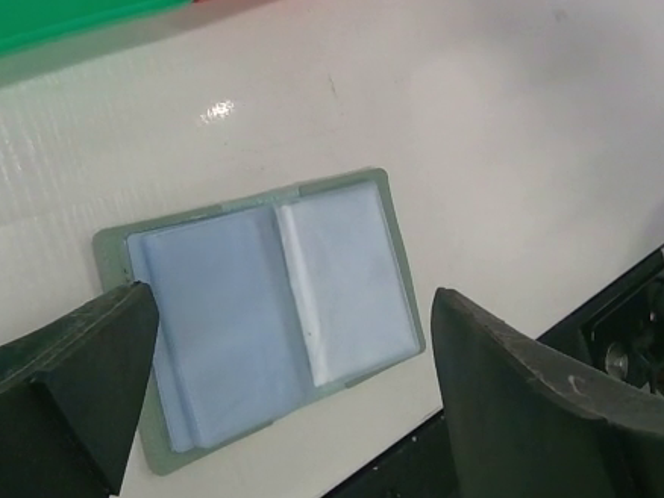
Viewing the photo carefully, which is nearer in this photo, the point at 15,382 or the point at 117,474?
the point at 15,382

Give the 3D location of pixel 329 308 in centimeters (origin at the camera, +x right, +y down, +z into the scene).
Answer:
(-0.3, 2.8, 29.3)

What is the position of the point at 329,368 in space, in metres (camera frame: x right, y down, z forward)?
(-0.002, 0.058, 0.293)

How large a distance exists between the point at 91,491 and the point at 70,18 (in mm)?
166

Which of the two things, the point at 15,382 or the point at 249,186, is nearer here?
the point at 15,382

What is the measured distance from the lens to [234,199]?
0.893 ft

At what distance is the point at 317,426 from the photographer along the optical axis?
294 millimetres

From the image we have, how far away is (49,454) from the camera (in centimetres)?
9.0

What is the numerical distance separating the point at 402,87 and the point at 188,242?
0.161 m

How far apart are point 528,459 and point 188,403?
7.56 inches

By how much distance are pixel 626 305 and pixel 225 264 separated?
1.104ft

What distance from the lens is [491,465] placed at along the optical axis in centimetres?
9.9

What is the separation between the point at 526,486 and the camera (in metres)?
0.083

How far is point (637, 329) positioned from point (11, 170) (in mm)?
442

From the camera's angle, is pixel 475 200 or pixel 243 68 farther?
pixel 475 200

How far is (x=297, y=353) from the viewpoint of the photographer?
0.927 ft

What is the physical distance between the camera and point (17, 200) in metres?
0.218

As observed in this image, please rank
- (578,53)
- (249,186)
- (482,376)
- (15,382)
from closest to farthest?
(15,382) → (482,376) → (249,186) → (578,53)

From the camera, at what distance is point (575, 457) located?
68 mm

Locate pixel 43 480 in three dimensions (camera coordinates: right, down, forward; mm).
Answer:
(-44, 35, 88)

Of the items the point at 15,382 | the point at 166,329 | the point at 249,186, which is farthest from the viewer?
the point at 249,186

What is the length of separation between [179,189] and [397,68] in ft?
0.507

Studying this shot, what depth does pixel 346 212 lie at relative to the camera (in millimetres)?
305
